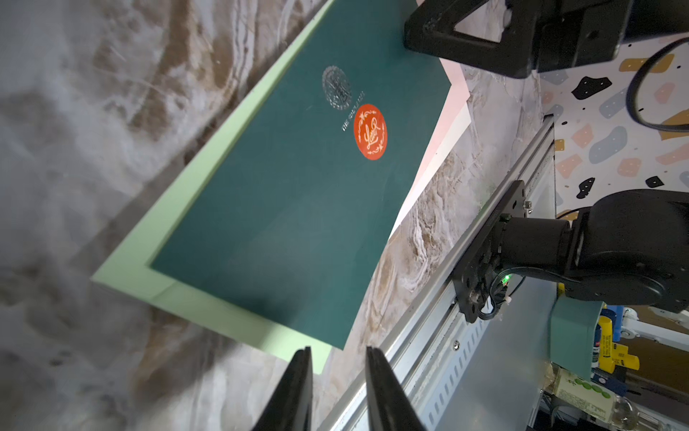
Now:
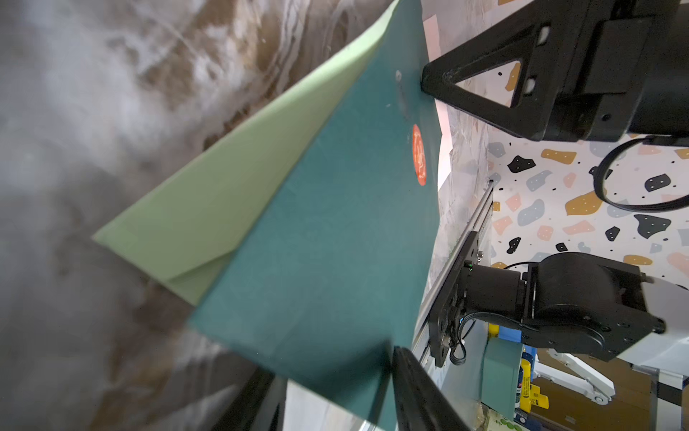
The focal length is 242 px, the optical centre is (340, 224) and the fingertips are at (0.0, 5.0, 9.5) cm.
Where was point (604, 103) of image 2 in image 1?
[587, 19]
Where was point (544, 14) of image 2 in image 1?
out of view
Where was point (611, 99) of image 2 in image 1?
[595, 12]
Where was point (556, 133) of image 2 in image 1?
[555, 61]
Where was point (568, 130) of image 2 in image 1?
[568, 55]
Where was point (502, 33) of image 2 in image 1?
out of view
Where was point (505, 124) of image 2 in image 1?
[488, 67]
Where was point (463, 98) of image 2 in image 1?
[446, 47]
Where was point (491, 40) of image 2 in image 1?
out of view
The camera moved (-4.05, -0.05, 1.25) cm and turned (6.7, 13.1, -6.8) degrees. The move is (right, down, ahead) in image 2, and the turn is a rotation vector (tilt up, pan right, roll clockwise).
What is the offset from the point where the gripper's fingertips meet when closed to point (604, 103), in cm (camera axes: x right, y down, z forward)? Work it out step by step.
Same point in image 1: (587, 19)
Lens distortion: small
Without the rotation = (587, 19) rotated by (-6.7, -13.1, 6.8) degrees = (497, 112)
Shift in x = 497 - 604 = -107 px
Pixels from centre = 497 - 340 = 157 px
Depth = (focal length · move right - pixels from centre · move ahead) / shift = (242 · (-4.05) - 157 · 1.25) / (-107) = (-980.1 - 196.25) / (-107) = -1176.35 / (-107) = 11.0 cm
Right of the camera ≈ 12.0 cm
Down from the camera ≈ -5.2 cm
Offset = (right, down, depth) - fingertips = (12.0, -5.2, 11.0) - (0.0, 5.0, 9.5) = (12.0, -10.2, 1.5) cm
Would closing now pinch that exact spot? no
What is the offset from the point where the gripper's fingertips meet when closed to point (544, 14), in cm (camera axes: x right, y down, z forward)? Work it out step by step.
Same point in image 1: out of view, so can't triangulate
Depth ≈ 11.8 cm
Right of the camera ≈ 10.0 cm
Down from the camera ≈ -9.6 cm
Offset = (right, down, depth) - fingertips = (10.0, -9.6, 11.8) - (0.0, 5.0, 9.5) = (10.0, -14.6, 2.3) cm
Would closing now pinch that exact spot? no
